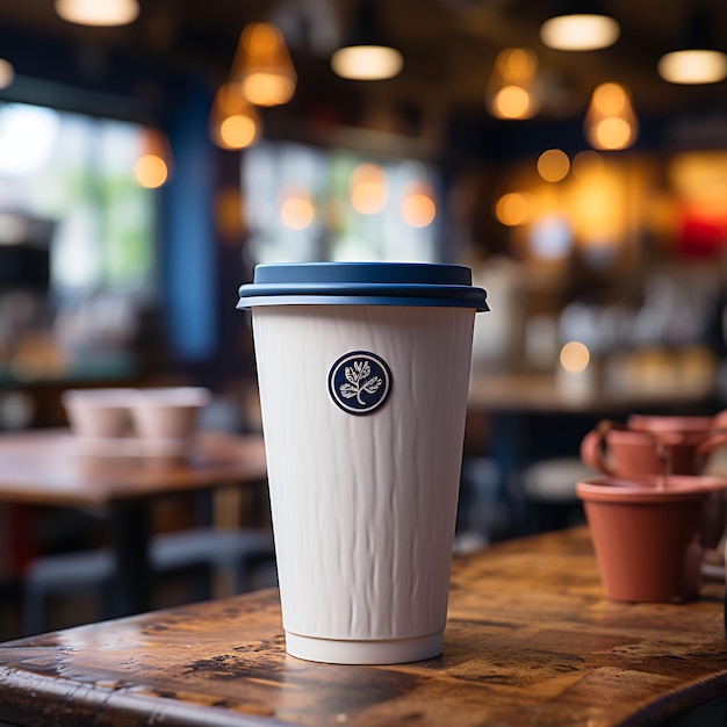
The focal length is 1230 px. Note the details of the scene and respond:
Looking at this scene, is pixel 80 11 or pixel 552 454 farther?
pixel 552 454

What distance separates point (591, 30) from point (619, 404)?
1493 millimetres

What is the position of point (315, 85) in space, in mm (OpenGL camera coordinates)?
(-355, 2047, -9031)

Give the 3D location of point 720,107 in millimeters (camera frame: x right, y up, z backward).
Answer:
(3017, 2163, -10367)

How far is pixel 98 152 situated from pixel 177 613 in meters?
7.04

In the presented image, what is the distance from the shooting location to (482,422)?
7957 millimetres

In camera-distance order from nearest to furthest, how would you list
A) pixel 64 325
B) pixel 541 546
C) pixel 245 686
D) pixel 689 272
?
pixel 245 686 → pixel 541 546 → pixel 64 325 → pixel 689 272

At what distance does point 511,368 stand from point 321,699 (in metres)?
6.46

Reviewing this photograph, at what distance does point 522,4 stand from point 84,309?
3.44m

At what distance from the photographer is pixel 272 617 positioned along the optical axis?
3.37 ft

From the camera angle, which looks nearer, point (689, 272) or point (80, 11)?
point (80, 11)

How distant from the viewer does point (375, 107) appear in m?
9.82

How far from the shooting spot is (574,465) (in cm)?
536

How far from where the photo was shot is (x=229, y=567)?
3896mm

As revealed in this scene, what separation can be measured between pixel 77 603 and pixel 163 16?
352 centimetres

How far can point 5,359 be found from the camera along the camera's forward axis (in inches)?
263

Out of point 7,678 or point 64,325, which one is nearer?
point 7,678

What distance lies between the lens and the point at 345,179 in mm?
9898

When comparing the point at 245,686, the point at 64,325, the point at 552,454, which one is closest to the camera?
the point at 245,686

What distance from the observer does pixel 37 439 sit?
138 inches

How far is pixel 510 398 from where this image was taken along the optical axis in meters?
5.14

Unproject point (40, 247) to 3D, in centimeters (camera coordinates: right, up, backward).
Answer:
(-177, 63, -673)

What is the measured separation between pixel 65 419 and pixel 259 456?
3.96 m
